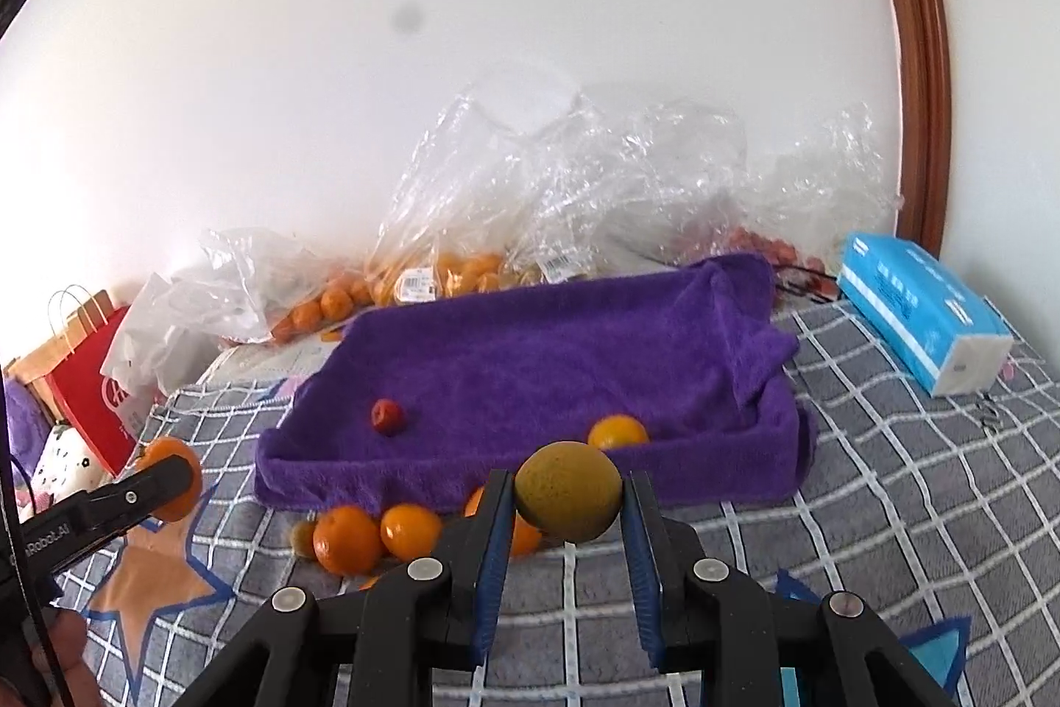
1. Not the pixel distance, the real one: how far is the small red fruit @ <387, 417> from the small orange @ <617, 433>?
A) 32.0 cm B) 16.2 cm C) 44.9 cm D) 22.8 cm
B)
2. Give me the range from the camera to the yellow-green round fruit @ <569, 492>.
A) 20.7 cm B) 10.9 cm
B)
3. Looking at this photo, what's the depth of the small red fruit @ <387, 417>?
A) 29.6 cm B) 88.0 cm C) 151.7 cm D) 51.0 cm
A)
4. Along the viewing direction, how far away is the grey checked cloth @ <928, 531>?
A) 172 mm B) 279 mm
A)
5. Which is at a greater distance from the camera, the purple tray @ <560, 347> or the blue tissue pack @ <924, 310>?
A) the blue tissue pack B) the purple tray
B)
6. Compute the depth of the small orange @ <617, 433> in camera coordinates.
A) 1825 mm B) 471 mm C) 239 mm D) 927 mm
C)
